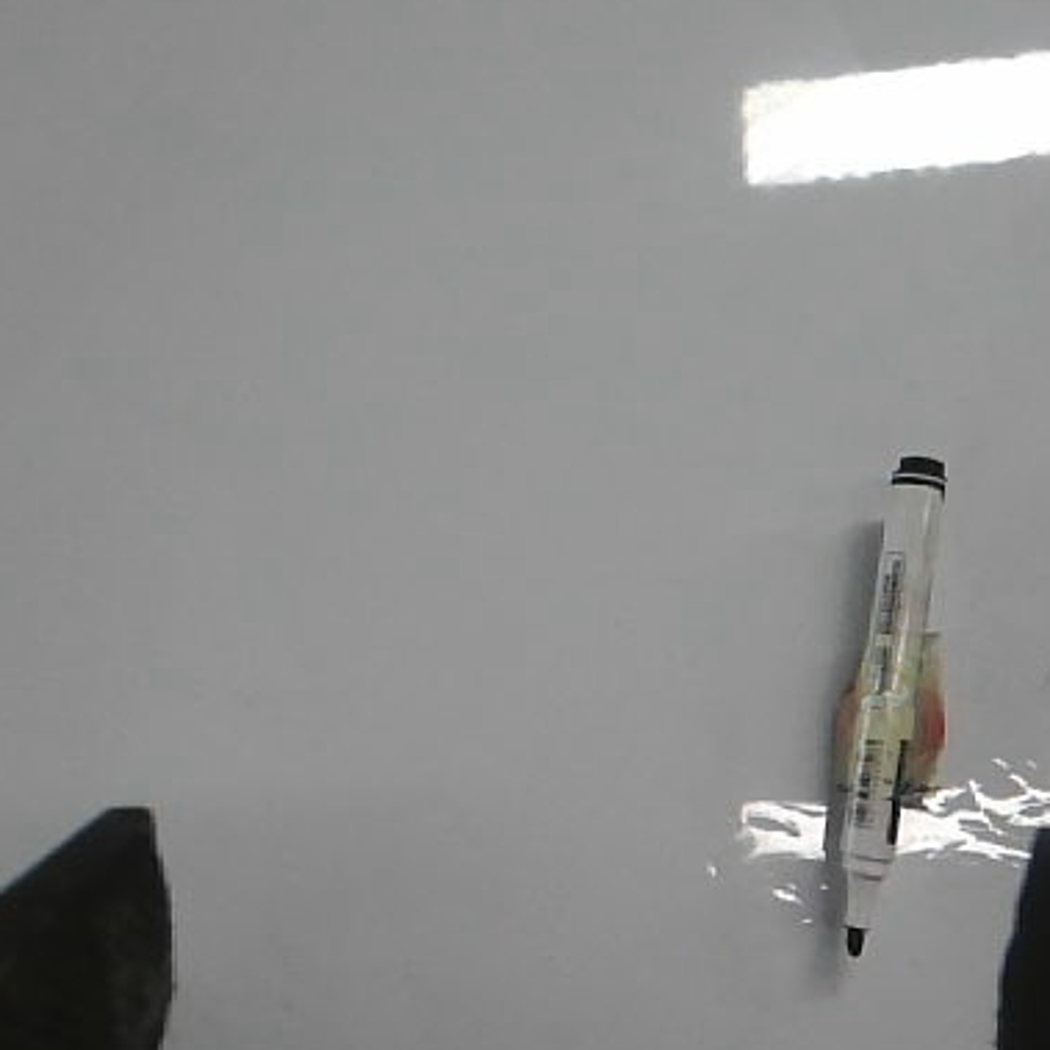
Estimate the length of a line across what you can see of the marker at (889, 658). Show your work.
True span ≈ 13.6 cm
Edge pixels: (852, 954), (914, 459)
Apparent span = √((914 - 852)² + (954 - 459)²) = 499 px
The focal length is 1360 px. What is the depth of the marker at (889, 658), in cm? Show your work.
Depth = focal length · true span / apparent span = 1360 · 13.6 / 499 = 37.1 cm
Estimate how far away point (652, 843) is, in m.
0.391
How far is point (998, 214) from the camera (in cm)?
43.1
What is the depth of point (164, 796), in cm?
39.8
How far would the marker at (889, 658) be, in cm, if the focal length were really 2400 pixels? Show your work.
Depth = focal length · true span / apparent span = 2400 · 13.6 / 499 = 65.4 cm
